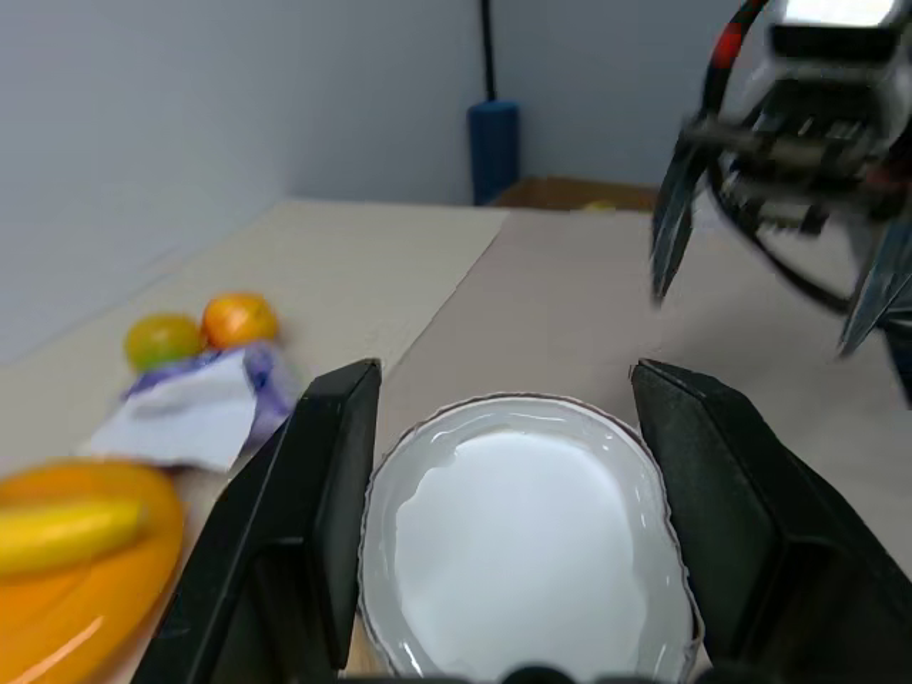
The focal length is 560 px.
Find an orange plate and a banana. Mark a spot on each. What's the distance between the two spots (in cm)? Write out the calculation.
Orange plate: at (67, 619), depth ≈ 28.8 cm
Banana: at (52, 535), depth ≈ 29.7 cm
Difference across the image ≈ 4.3 cm
Depth difference = 29.7 − 28.8 = 0.9 cm
Distance = √(difference across the image² + depth difference²) = √(4.3² + 0.9²) = 4.4 cm
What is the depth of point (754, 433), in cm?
7.3
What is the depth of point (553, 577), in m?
0.080
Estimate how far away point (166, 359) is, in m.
0.503
